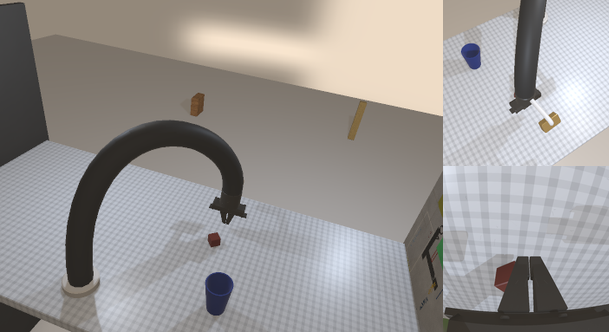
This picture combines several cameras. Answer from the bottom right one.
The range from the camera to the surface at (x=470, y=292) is 24.8 cm.
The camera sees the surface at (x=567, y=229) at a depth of 14.2 cm.
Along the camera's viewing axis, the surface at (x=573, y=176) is 10.1 cm out.
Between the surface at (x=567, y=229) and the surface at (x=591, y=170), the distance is 6.4 cm.
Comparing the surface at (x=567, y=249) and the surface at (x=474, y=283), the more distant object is the surface at (x=474, y=283).
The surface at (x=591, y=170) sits 9.6 cm from the camera.
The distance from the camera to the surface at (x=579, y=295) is 25.9 cm.
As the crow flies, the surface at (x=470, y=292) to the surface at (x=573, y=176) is 24.9 cm.
